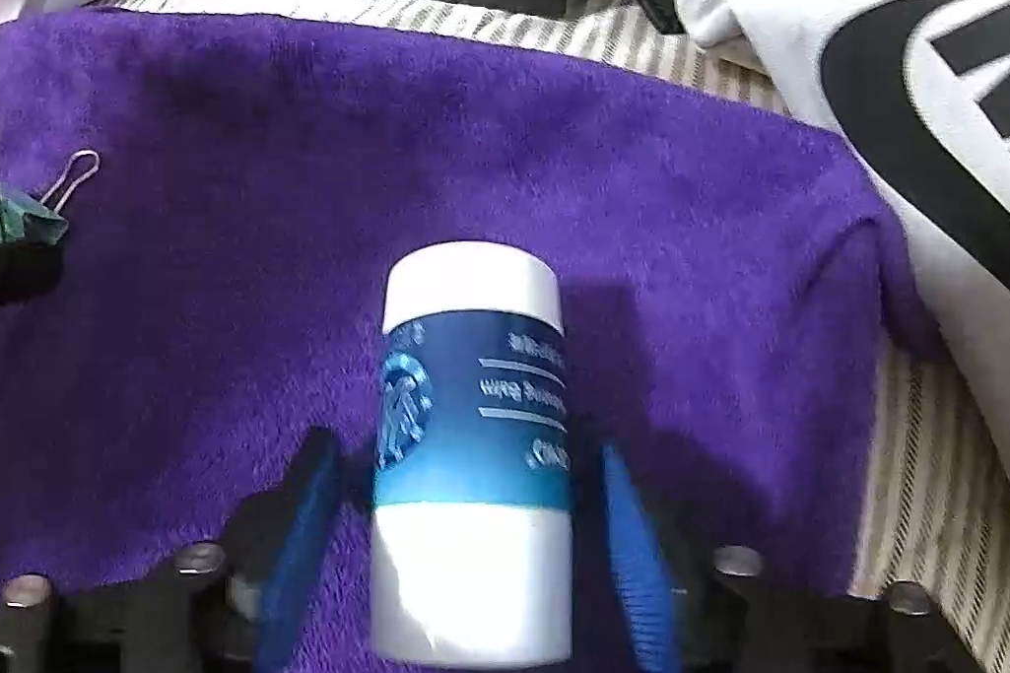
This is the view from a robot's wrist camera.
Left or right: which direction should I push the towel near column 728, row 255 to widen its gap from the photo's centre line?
Right.
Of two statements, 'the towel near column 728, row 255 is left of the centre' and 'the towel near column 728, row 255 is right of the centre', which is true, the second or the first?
The second.
